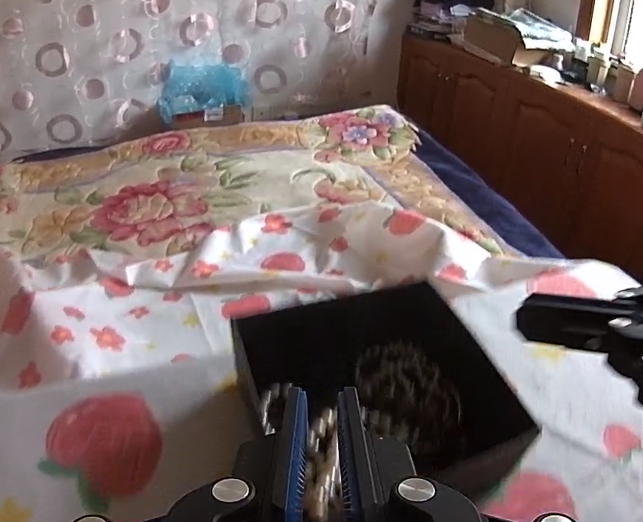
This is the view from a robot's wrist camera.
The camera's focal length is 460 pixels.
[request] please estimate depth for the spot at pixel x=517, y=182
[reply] 1.620m
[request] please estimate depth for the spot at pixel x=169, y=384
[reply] 0.278m
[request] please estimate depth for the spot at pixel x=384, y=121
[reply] 1.360m
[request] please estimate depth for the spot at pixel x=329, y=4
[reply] 1.819m
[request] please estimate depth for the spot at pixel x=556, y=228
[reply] 1.480m
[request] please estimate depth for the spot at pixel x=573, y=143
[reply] 1.322m
